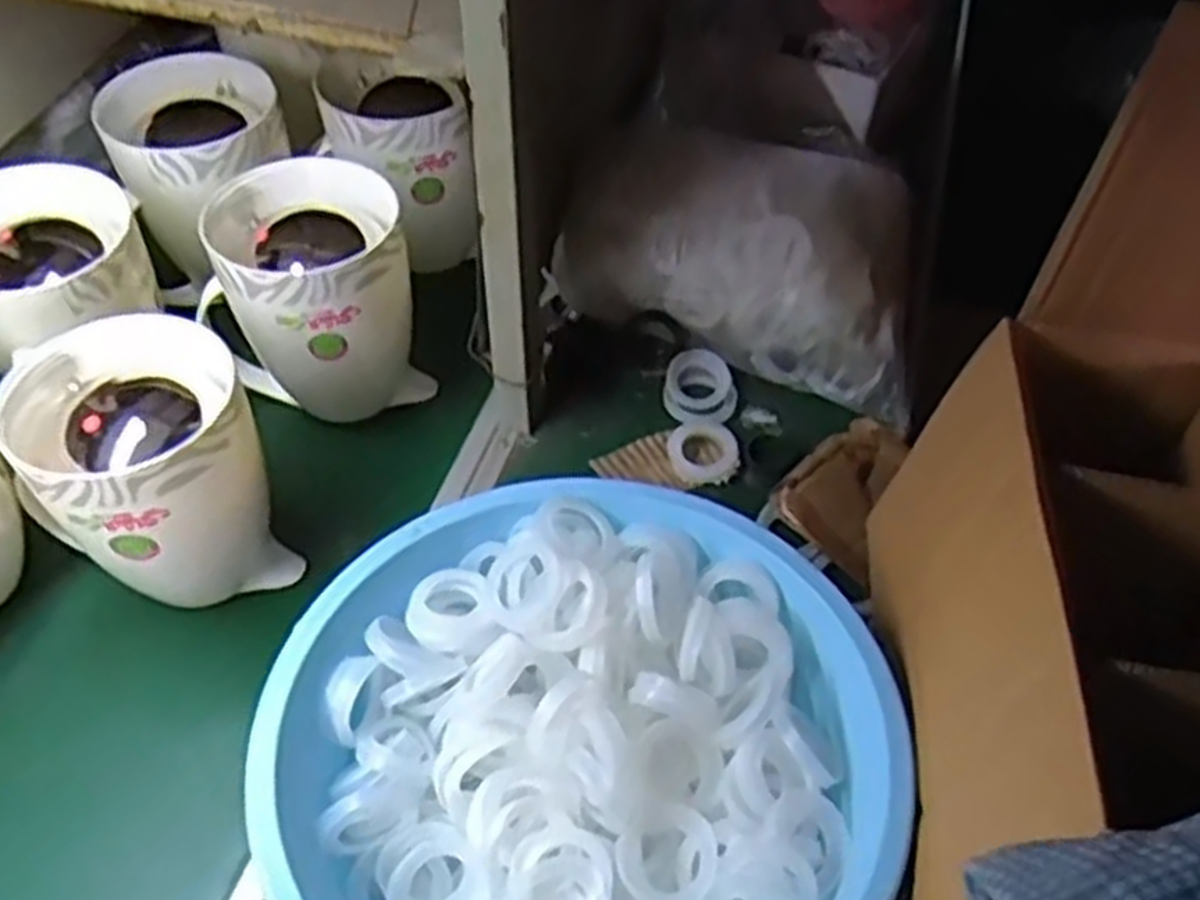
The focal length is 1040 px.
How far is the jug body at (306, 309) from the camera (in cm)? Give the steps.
Opposite edges: (326, 157), (327, 422)
Actual size ≈ 22.6 cm
Size in pixels = √((327 − 326)² + (422 − 157)²) = 265 px
Distance from the camera = focal length × actual size ÷ size in pixels = 1040 × 22.6 ÷ 265 = 88.7 cm
